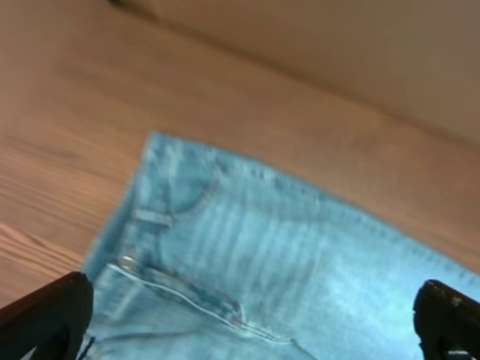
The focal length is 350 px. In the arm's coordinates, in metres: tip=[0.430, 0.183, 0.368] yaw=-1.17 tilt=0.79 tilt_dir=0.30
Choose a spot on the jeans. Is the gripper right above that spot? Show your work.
Jeans: at (241, 268)
Spot straight below the gripper: (222, 288)
Gap right in the image ≈ 0.024 m
Gap up in the image ≈ 0.027 m
Image right, in the arm's axes = (cos(yaw), sin(yaw)) = (cos(-1.17), sin(-1.17)) = (0.390, -0.921)
Image up, in the arm's axes = (-sin(yaw), cos(yaw)) = (0.921, 0.390)
Move = gap right × image right + gap up × image up = 0.024 × (0.390, -0.921) + 0.027 × (0.921, 0.390) = (0.034, -0.012) m
New position = tip + move = (0.430, 0.183) + (0.034, -0.012) = (0.464, 0.171) m
Distance to move = √(0.034² + (-0.012)²) = 0.036 m
Lined up (within 0.02 m)? 0.036 ≥ 0.02, so no
